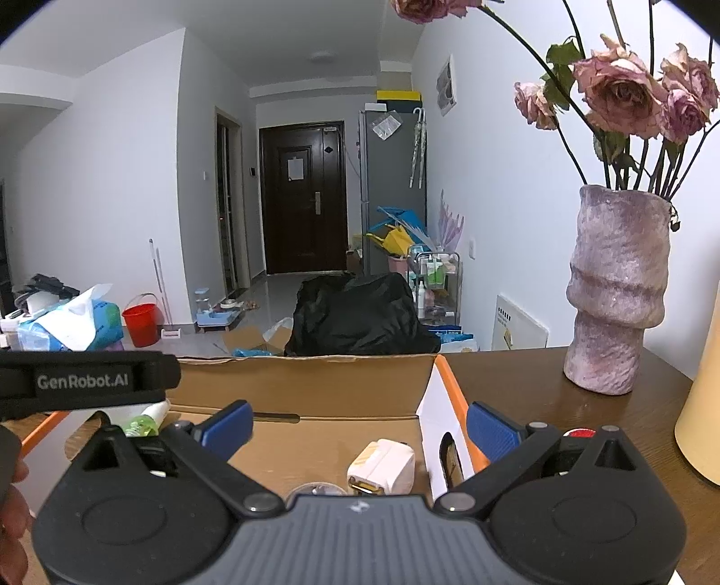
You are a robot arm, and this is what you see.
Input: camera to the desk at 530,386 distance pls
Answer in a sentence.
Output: The distance from the camera to the desk at 530,386 comes out to 0.37 m.
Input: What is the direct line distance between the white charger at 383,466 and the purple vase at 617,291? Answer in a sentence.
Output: Going straight from the white charger at 383,466 to the purple vase at 617,291 covers 0.30 m.
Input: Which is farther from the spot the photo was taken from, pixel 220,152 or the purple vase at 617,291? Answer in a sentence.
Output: In this photo, of pixel 220,152 and the purple vase at 617,291, the more distant one is pixel 220,152.
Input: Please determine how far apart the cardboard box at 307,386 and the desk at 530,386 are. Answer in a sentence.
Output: The distance of the cardboard box at 307,386 from the desk at 530,386 is about 0.26 m.
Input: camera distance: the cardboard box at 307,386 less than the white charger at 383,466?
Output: No
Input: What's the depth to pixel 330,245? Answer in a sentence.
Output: The distance between the lens and pixel 330,245 is 4.54 m.
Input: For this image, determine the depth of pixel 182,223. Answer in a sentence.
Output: The z-distance from the camera to pixel 182,223 is 2.34 m.
